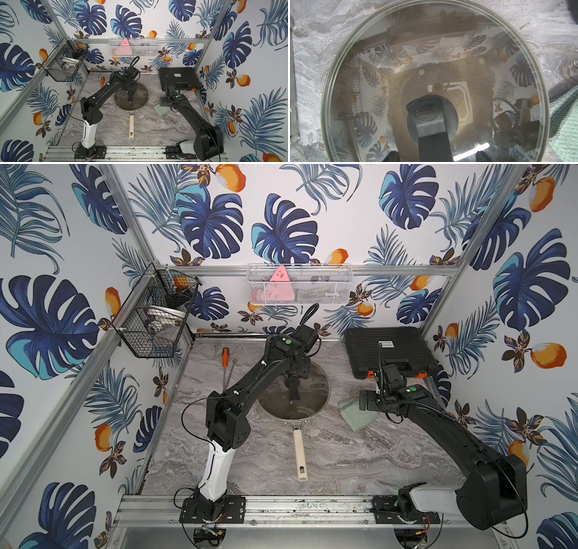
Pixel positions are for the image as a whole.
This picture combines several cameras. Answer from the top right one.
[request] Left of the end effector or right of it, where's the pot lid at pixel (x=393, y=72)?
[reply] left
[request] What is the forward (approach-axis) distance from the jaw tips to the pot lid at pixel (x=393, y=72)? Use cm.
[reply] 18.4
